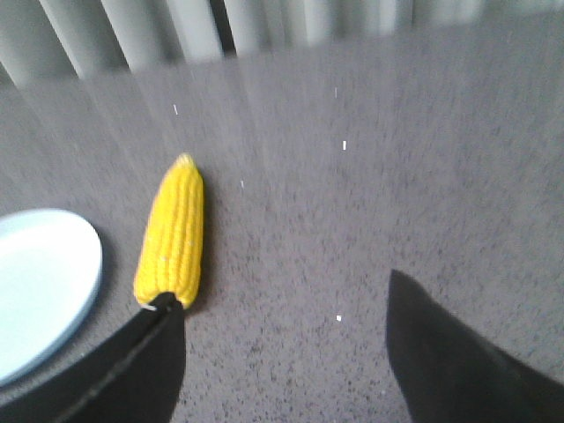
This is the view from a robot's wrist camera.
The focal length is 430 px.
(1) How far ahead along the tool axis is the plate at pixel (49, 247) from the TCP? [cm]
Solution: 28.7
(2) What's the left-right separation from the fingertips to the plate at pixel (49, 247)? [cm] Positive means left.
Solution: 23.0
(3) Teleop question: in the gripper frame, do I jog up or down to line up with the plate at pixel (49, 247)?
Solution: down
